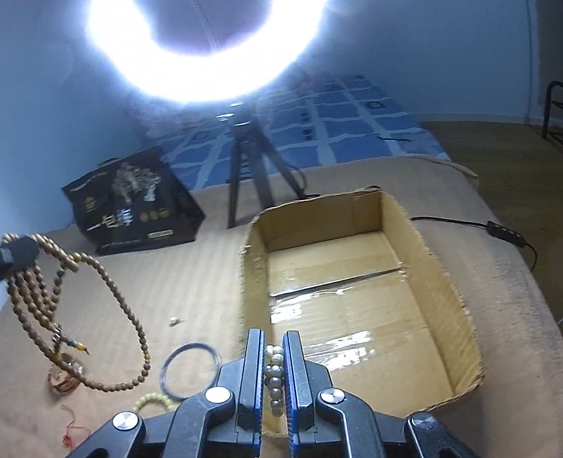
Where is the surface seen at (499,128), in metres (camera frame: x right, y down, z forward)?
(1.319, -0.646, 1.366)

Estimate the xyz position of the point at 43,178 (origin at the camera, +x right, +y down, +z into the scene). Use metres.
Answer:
(-0.676, -0.166, 0.645)

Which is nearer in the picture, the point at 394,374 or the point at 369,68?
the point at 394,374

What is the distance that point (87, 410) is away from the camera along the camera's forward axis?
246mm

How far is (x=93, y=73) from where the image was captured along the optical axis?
851 millimetres

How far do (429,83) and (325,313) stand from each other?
164.8 centimetres

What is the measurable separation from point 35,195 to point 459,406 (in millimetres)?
972

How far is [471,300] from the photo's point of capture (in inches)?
10.59

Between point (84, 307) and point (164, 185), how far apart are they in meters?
0.239

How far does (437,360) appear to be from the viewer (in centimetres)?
22.2

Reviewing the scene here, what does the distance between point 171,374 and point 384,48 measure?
1.678 meters

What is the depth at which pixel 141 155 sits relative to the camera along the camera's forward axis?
15.76 inches

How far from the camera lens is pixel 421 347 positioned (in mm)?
237

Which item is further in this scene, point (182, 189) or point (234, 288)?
point (182, 189)

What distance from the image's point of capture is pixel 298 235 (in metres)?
0.382

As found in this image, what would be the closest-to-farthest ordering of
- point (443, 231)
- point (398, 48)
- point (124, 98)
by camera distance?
point (443, 231) < point (124, 98) < point (398, 48)

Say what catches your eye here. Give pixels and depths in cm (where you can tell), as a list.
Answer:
- single cardboard box (449,291): 22.2 cm
- strand (73,306)

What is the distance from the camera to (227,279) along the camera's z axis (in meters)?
0.378
